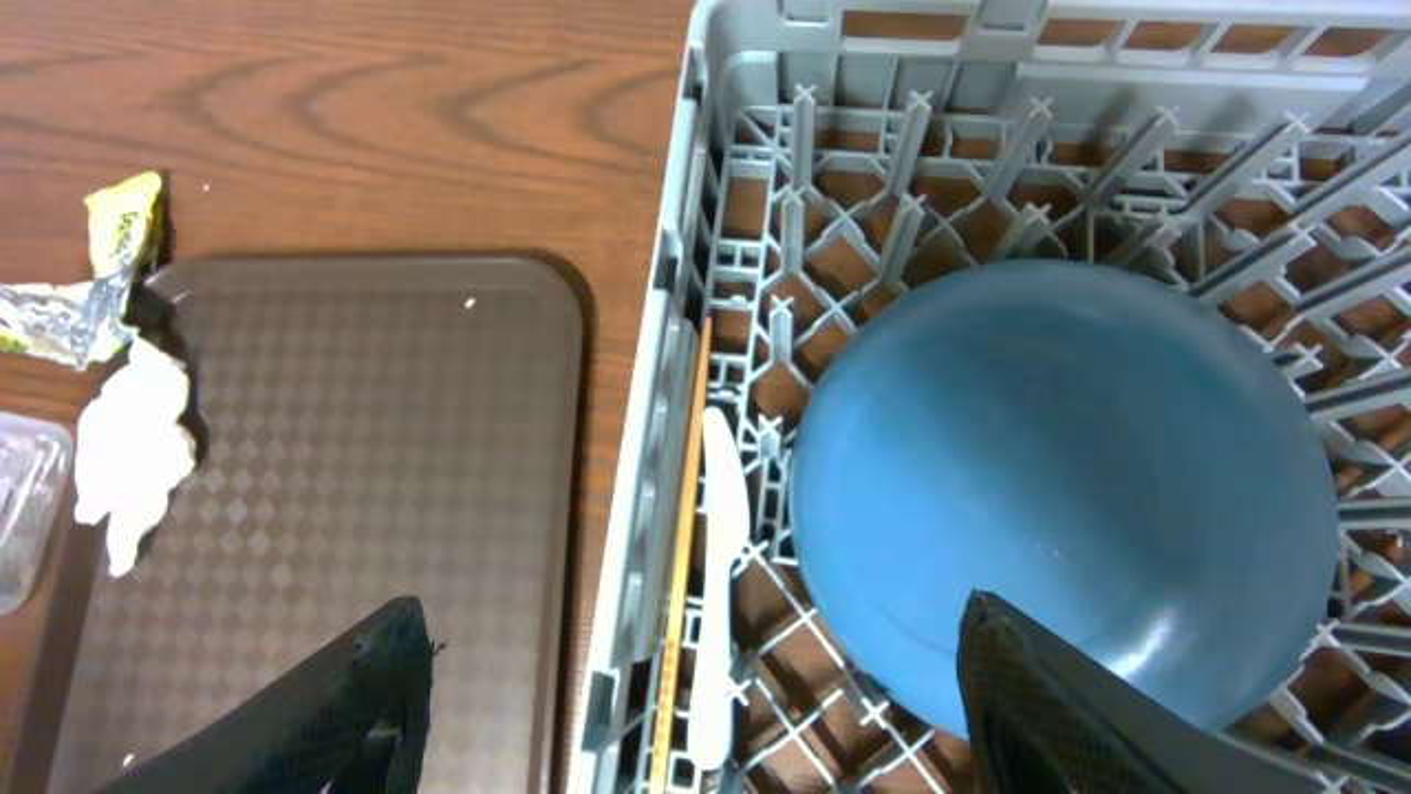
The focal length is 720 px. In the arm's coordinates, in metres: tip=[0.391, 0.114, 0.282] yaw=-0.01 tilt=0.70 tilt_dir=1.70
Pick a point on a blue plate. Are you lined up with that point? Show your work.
Blue plate: at (1061, 459)
Spot straight below the gripper: (764, 607)
Gap right in the picture ≈ 0.104 m
Gap up in the picture ≈ 0.051 m
Picture right, in the arm's axes = (cos(yaw), sin(yaw)) = (cos(-0.01), sin(-0.01)) = (1.000, -0.010)
Picture up, in the arm's axes = (-sin(yaw), cos(yaw)) = (0.010, 1.000)
Move = gap right * picture right + gap up * picture up = 0.104 * (1.000, -0.010) + 0.051 * (0.010, 1.000) = (0.105, 0.050) m
New position = tip + move = (0.391, 0.114) + (0.105, 0.050) = (0.496, 0.164) m
Distance to move = sqrt(0.105^2 + 0.050^2) = 0.116 m
Lined up (within 0.02 m)? 0.116 >= 0.02, so no
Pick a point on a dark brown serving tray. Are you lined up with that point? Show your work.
Dark brown serving tray: at (375, 492)
Spot straight below the gripper: (764, 607)
Gap right in the picture ≈ -0.219 m
Gap up in the picture ≈ 0.060 m
Picture right, in the arm's axes = (cos(yaw), sin(yaw)) = (cos(-0.01), sin(-0.01)) = (1.000, -0.010)
Picture up, in the arm's axes = (-sin(yaw), cos(yaw)) = (0.010, 1.000)
Move = gap right * picture right + gap up * picture up = -0.219 * (1.000, -0.010) + 0.060 * (0.010, 1.000) = (-0.218, 0.062) m
New position = tip + move = (0.391, 0.114) + (-0.218, 0.062) = (0.173, 0.176) m
Distance to move = sqrt((-0.218)^2 + 0.062^2) = 0.227 m
Lined up (within 0.02 m)? 0.227 >= 0.02, so no
